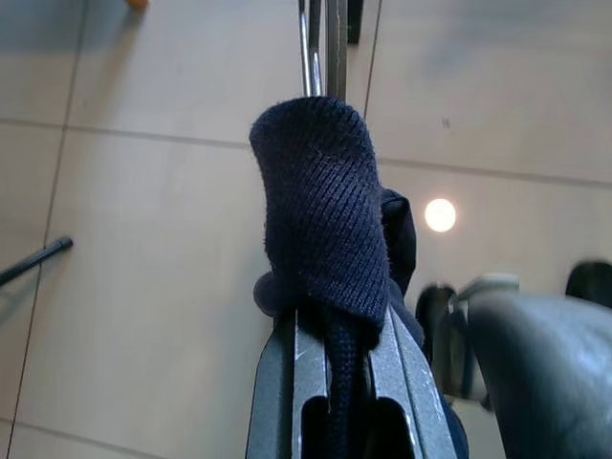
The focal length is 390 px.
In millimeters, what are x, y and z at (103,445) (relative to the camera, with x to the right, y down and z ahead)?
(-410, 435, 766)

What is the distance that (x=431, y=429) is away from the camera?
63 millimetres

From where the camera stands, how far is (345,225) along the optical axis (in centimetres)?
7.7

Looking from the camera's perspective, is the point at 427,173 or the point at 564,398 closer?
the point at 564,398

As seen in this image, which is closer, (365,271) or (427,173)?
(365,271)

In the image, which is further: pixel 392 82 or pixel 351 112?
pixel 392 82

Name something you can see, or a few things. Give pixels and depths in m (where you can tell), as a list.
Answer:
- dark navy knit garment (319, 210): 0.077 m
- wire hanger (316, 47)

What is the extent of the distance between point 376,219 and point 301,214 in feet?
0.053

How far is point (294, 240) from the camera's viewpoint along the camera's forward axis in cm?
7.9

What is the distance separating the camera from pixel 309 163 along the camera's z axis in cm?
7.9

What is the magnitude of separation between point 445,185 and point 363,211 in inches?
25.02

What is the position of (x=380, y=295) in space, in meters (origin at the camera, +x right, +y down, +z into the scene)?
(0.014, 0.013, 0.077)

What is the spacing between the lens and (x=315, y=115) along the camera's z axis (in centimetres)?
8.0

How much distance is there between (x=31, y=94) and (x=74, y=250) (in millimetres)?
356

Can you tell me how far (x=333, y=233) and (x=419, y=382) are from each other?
1.23 inches

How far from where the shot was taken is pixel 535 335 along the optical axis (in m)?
0.205

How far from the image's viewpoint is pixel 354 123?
8.1 cm

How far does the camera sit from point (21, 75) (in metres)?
0.833
